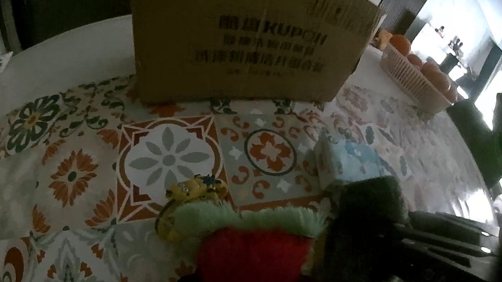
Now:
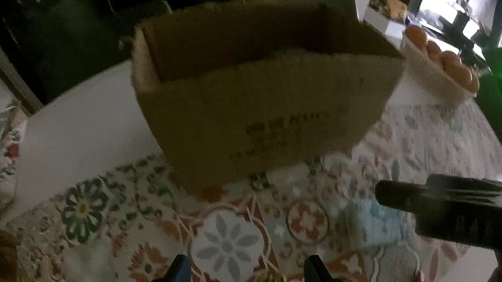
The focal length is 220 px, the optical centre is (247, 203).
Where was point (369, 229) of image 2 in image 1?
[344, 163]
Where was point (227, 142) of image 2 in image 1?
[197, 32]
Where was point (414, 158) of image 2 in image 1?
[389, 132]
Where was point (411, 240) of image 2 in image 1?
hidden
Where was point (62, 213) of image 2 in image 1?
[12, 125]
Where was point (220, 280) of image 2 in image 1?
[151, 197]
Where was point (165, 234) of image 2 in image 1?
[103, 141]
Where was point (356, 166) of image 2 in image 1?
[328, 119]
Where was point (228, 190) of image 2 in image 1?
[184, 108]
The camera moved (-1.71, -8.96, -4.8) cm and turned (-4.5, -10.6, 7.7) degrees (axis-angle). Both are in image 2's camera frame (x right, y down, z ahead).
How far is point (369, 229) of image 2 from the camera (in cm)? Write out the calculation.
Same point in image 1: (344, 163)
Lens distortion: too large to triangulate
Depth ≈ 20.4 cm
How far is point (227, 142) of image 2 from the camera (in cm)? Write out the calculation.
Same point in image 1: (197, 32)
Lens distortion: too large to triangulate
Depth ≈ 17.4 cm
